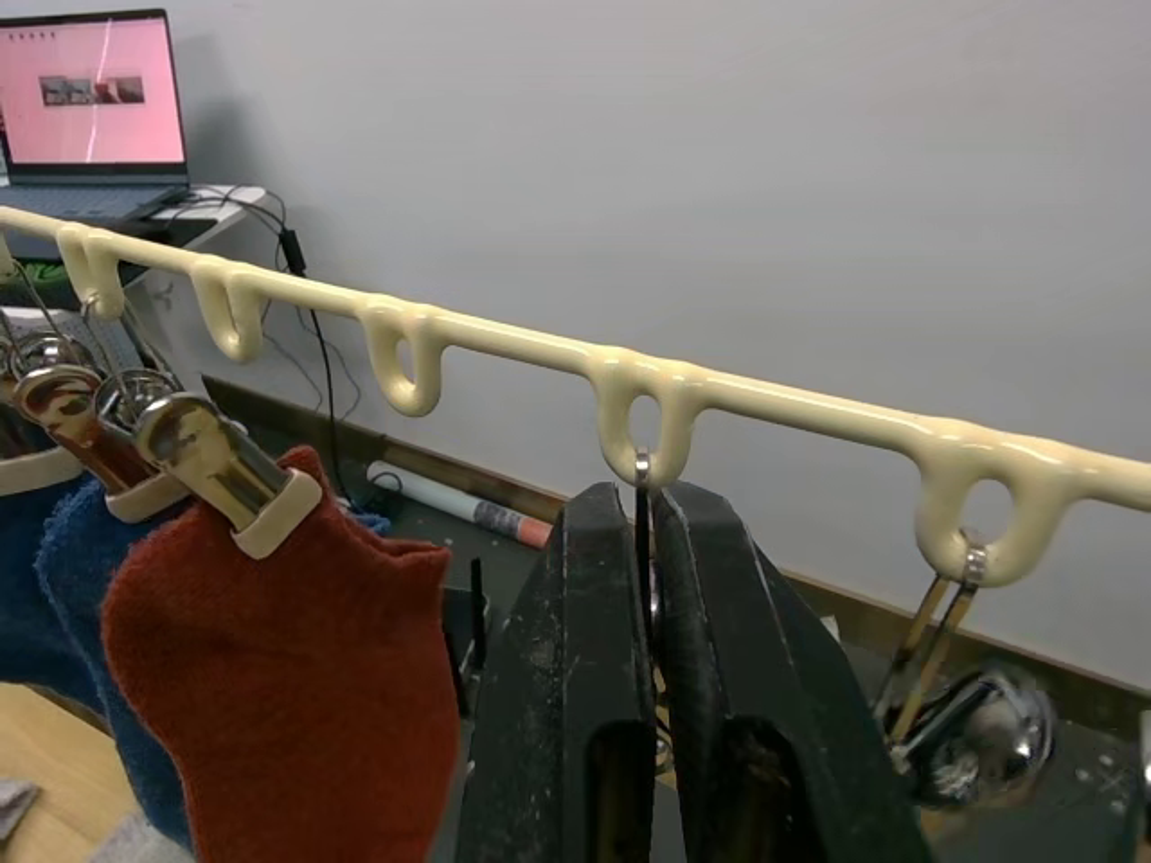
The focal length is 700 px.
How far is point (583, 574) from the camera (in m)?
0.074
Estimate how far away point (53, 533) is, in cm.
14.9
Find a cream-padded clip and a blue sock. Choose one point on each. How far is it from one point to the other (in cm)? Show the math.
Cream-padded clip: pixel (301, 495), depth: about 13.9 cm
Blue sock: pixel (78, 538), depth: about 14.7 cm
Difference across the image: about 5.2 cm
Depth difference = 14.7 - 13.9 = 0.8 cm
Total distance = sqrt(difference across the image^2 + depth difference^2) = sqrt(5.2^2 + 0.8^2) = 5.3 cm
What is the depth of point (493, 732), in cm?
6.2
